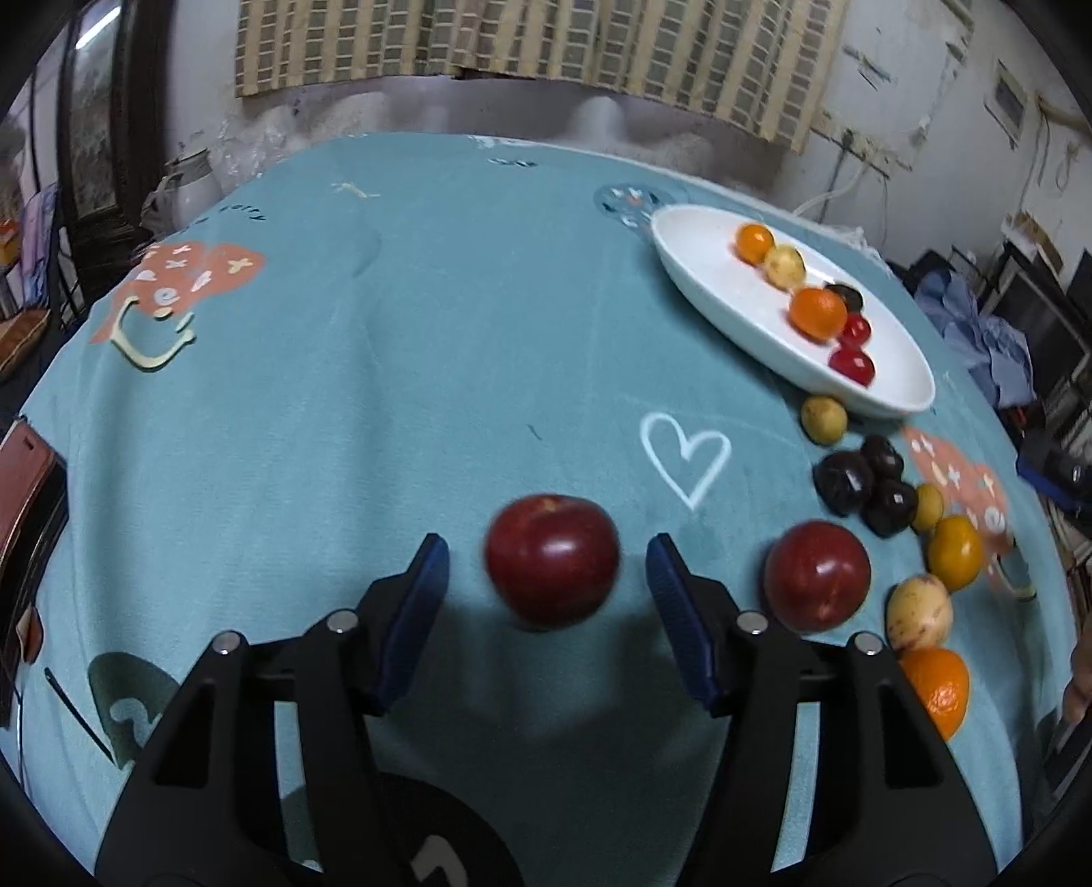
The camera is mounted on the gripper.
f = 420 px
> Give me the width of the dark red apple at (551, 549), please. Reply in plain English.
The width across the dark red apple at (551, 549) works out to 3.3cm.
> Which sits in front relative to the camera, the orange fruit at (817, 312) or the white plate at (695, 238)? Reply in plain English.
Of the orange fruit at (817, 312) and the white plate at (695, 238), the camera is closer to the orange fruit.
